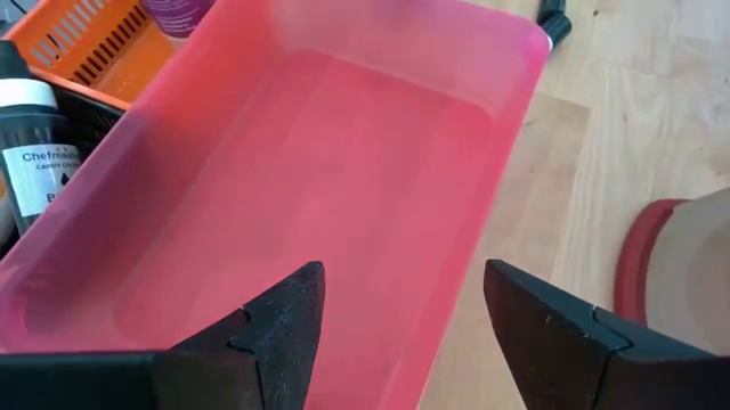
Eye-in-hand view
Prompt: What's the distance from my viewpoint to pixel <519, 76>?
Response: 224 millimeters from the camera.

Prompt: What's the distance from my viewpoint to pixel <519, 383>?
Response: 86 millimeters from the camera.

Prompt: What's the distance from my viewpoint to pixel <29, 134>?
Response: 193 millimeters from the camera.

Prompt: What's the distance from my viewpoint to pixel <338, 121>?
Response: 258 millimeters from the camera.

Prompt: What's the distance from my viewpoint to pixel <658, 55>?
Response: 270 millimeters from the camera.

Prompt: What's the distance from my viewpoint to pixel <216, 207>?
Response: 237 millimeters from the camera.

